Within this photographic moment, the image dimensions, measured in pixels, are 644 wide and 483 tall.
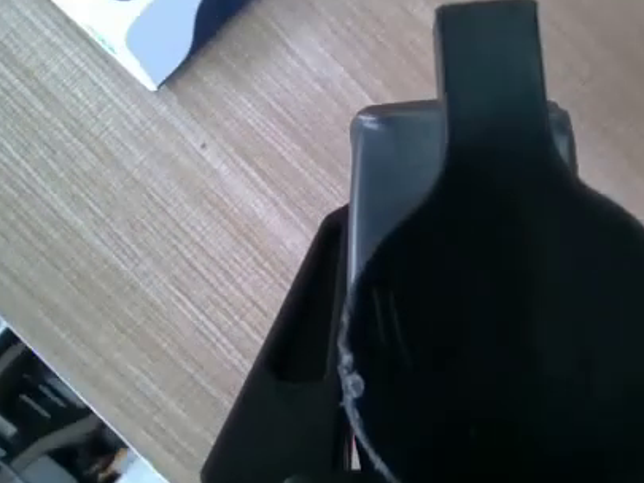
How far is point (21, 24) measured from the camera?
0.941 ft

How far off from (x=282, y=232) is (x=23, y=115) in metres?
0.142

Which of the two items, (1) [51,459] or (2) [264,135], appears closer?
(2) [264,135]

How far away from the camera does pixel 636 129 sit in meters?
0.262

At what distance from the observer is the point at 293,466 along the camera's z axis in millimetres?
70

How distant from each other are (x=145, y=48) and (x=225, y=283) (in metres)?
0.116

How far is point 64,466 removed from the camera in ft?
2.724

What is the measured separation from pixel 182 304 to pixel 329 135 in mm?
113

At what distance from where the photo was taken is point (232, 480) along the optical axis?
0.069 meters

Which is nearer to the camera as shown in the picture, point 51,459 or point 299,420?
point 299,420

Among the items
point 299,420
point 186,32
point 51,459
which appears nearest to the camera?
point 299,420

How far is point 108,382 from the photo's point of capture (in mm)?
267

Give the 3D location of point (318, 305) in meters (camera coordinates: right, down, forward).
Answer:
(0.000, 0.012, 0.095)

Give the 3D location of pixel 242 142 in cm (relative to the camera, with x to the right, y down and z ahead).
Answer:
(-3.9, -5.1, 27.4)

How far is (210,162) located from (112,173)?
4.9 cm

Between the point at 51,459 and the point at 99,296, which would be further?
the point at 51,459

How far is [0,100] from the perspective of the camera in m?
0.283

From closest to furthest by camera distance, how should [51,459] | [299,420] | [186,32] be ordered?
[299,420] < [186,32] < [51,459]

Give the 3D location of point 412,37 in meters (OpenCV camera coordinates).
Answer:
(0.049, -0.109, 0.273)

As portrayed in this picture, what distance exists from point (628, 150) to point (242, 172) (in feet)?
0.675

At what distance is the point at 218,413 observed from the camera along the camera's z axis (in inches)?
10.35

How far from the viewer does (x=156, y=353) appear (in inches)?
10.53

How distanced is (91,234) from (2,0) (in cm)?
12.9
